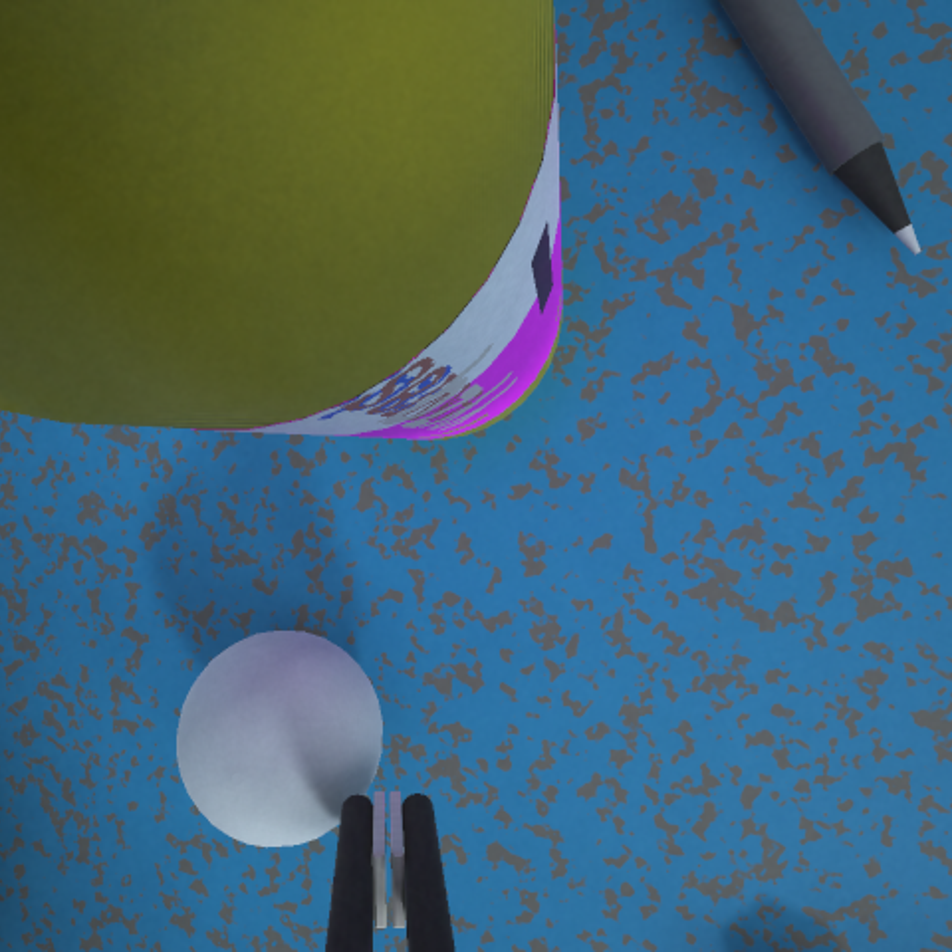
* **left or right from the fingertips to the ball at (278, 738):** left
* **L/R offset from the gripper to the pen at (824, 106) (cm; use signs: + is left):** -7.5
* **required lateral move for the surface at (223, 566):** left
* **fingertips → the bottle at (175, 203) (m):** 0.124
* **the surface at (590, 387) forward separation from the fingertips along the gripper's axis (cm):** 1.7
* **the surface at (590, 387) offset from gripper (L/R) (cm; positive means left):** -4.1
